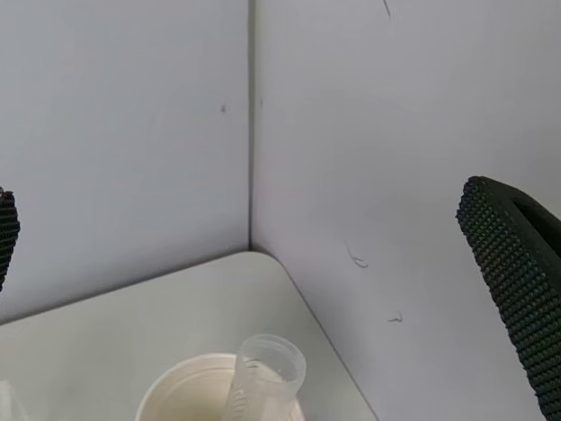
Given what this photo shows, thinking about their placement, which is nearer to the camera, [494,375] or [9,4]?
[494,375]

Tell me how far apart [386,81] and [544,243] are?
153mm

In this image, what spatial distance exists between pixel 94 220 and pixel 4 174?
0.074m

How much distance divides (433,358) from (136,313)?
21.6 cm

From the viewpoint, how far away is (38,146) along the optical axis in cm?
33.9

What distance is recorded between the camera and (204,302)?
1.384 feet

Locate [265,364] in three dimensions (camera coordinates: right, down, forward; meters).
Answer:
(-0.008, 0.076, 0.288)

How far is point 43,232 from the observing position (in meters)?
0.382

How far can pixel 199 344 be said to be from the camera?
1.298ft

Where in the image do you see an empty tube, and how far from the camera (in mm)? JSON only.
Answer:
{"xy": [257, 407], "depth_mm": 272}

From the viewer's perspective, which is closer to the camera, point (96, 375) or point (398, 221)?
point (398, 221)

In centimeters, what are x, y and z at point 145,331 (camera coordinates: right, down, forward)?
(-9.5, 8.5, 40.0)

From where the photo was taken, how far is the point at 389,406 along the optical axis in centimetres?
34.2

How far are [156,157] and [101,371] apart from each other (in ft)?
0.484

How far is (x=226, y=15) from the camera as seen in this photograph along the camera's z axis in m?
0.345

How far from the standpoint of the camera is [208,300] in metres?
0.422

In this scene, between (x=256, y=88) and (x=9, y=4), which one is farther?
(x=256, y=88)

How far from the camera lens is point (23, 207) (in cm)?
36.2
